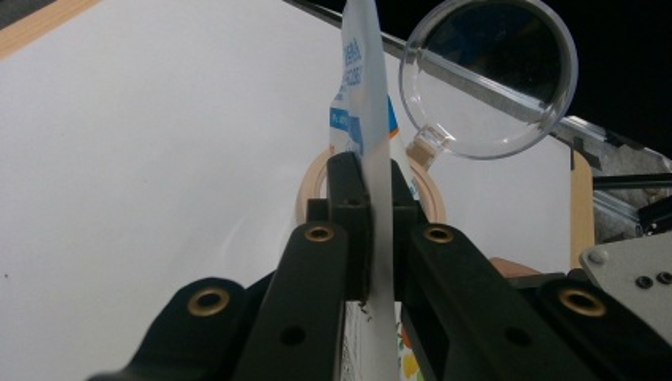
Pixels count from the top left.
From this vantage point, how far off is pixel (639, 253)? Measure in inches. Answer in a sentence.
Judging by eye, pixel (639, 253) is 5.0 inches from the camera.
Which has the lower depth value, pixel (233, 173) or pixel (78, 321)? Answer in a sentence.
Between pixel (78, 321) and pixel (233, 173), the nearer to the camera turns out to be pixel (78, 321).
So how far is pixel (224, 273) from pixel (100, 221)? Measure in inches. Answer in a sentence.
A straight line from pixel (224, 273) to pixel (100, 221) would be 3.6 inches long.
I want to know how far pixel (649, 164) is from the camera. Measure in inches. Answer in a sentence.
Along the camera's viewing axis, pixel (649, 164) is 57.9 inches out.
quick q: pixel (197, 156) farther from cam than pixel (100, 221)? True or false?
True.
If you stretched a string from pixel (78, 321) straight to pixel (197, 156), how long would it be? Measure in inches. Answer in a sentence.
The vector from pixel (78, 321) to pixel (197, 156) has a length of 5.2 inches.
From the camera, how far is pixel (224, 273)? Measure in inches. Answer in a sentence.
Pixel (224, 273) is at a depth of 9.2 inches.
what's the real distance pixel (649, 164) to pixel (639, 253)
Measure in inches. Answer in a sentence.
Pixel (639, 253) lies at a distance from pixel (649, 164) of about 72.4 inches.
